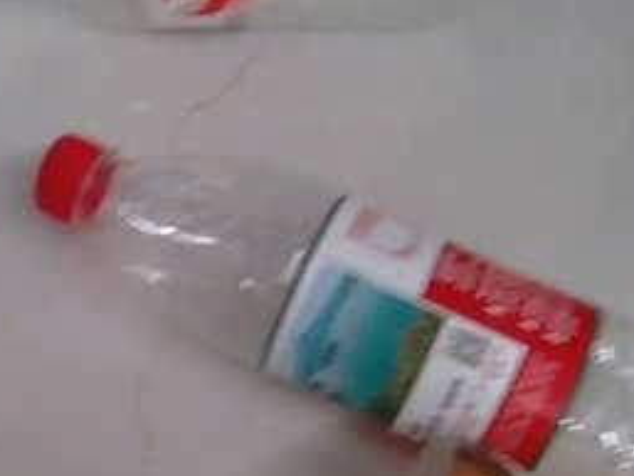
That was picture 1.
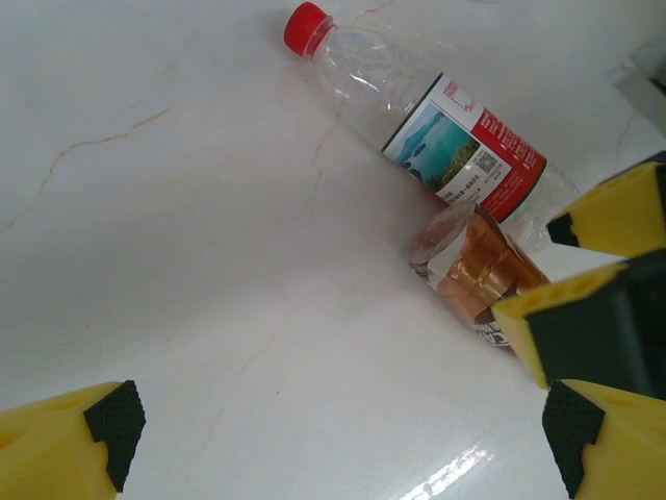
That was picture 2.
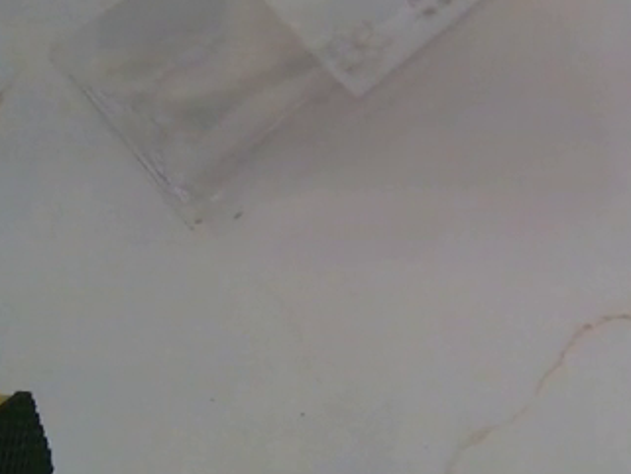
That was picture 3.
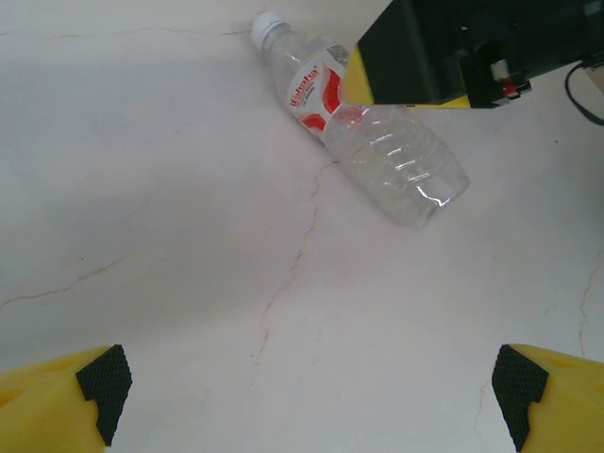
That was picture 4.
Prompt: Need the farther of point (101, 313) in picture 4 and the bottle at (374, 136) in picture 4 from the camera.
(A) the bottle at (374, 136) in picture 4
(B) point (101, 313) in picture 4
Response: (A)

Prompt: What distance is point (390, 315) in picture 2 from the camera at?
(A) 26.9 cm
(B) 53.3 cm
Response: (A)

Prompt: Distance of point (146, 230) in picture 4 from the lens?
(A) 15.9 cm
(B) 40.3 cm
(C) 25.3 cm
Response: (C)

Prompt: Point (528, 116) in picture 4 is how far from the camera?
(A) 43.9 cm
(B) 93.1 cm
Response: (A)

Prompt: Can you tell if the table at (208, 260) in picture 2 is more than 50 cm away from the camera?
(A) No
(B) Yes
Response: (A)

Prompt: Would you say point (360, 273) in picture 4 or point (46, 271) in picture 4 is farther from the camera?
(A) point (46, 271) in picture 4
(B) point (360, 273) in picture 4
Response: (B)

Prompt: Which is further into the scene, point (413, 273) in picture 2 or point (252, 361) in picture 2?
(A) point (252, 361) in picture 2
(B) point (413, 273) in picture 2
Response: (B)

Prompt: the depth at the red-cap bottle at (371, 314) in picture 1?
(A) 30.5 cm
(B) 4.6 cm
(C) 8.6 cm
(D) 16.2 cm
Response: (A)

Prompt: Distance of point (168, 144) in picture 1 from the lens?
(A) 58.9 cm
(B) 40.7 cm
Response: (B)

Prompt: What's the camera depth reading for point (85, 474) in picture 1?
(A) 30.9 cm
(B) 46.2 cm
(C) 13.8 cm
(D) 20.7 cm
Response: (A)

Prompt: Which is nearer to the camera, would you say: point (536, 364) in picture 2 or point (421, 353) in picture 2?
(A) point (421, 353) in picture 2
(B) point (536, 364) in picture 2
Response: (B)

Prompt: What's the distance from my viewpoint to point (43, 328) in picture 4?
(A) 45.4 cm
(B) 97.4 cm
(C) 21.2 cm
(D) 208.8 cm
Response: (C)

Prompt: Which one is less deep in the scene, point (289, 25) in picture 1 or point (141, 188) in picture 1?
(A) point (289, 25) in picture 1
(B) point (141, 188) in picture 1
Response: (B)

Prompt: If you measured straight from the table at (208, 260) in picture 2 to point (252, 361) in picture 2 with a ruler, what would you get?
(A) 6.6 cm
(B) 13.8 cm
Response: (A)

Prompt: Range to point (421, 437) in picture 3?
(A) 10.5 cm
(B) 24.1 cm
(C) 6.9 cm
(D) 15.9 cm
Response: (B)

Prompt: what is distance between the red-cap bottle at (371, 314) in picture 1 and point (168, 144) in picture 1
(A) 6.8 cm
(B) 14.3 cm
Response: (B)

